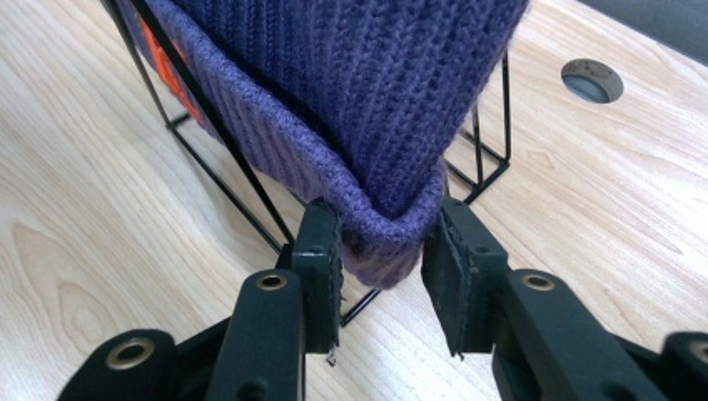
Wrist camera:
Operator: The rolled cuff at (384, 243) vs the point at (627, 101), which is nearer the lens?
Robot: the rolled cuff at (384, 243)
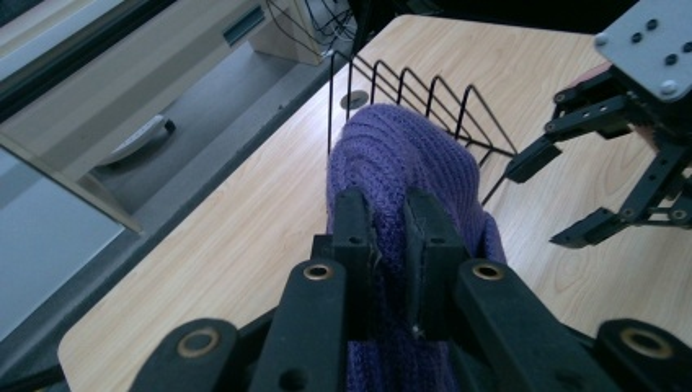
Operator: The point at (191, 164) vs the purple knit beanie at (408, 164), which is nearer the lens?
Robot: the purple knit beanie at (408, 164)
